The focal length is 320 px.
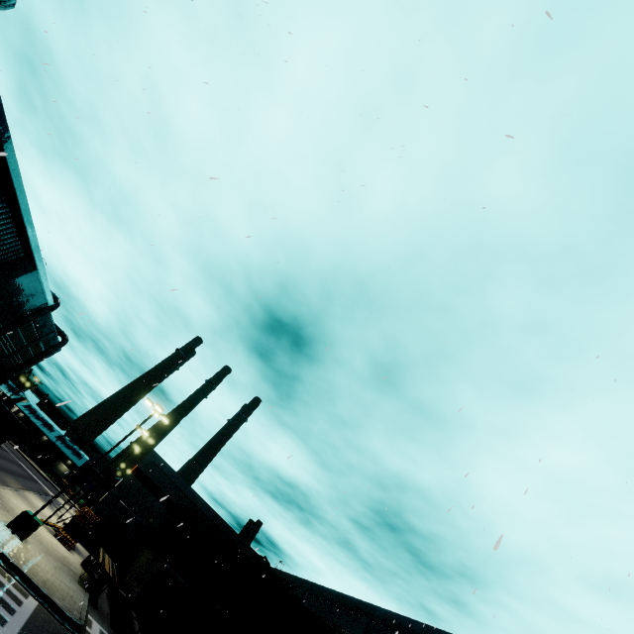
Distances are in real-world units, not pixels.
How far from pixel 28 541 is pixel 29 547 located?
1184 mm

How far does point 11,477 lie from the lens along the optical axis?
36062mm

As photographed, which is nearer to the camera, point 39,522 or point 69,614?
point 69,614

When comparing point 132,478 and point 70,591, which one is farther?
point 132,478

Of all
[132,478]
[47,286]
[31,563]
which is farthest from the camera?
[132,478]

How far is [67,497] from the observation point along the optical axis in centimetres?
7419

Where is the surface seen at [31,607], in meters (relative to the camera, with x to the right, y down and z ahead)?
(-12.15, 12.36, 13.48)

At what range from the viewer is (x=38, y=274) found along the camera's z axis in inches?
168

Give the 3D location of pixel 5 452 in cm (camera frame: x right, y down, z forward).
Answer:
(-5083, 2206, 5172)

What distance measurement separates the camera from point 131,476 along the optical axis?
39312 millimetres

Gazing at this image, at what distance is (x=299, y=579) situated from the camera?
1405 inches

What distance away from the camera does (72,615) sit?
610 inches

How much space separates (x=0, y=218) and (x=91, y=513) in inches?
1486

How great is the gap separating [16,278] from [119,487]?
44945mm

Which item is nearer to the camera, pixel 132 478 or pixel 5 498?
pixel 5 498

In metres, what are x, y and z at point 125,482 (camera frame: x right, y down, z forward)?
(-23.45, 20.30, 38.78)

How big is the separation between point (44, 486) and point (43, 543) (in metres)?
46.6

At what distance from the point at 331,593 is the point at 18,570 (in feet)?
86.4

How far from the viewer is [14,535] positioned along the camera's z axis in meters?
18.4

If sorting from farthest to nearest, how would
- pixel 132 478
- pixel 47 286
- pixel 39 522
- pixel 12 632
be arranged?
pixel 132 478, pixel 39 522, pixel 12 632, pixel 47 286

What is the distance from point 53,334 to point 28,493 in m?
28.7

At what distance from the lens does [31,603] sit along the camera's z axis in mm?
13789

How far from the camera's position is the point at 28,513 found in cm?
1919
